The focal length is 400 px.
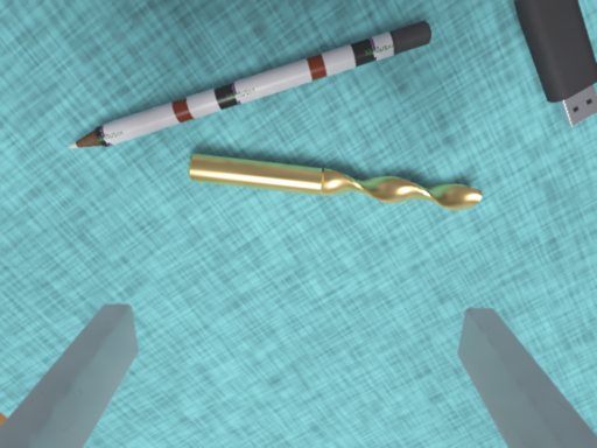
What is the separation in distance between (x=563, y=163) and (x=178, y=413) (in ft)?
0.710

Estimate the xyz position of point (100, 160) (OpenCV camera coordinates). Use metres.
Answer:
(-0.079, -0.025, 0.162)

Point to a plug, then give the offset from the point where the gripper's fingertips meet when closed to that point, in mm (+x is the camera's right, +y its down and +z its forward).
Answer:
(561, 55), offset (94, -88, 37)

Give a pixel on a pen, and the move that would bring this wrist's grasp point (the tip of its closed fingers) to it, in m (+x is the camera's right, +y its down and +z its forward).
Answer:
(259, 85), offset (-0.014, -0.077, 0.039)

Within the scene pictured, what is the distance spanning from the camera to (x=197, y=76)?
0.152 meters

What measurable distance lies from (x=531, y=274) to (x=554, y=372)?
6.2cm

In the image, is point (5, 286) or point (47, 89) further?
point (5, 286)

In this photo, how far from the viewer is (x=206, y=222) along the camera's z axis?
0.173 m

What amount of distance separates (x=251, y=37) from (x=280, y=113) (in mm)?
29

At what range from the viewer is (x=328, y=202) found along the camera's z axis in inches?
6.75

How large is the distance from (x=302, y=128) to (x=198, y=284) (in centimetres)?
8.3

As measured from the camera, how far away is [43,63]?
0.149m

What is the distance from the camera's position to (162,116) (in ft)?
0.488

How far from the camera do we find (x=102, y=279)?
0.181 m

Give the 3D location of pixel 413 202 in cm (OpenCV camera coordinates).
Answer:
(4.9, -0.9, 17.3)

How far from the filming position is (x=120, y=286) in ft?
0.599

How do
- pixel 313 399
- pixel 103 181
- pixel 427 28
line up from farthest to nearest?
pixel 313 399, pixel 103 181, pixel 427 28

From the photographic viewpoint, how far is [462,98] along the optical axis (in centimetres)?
15.8
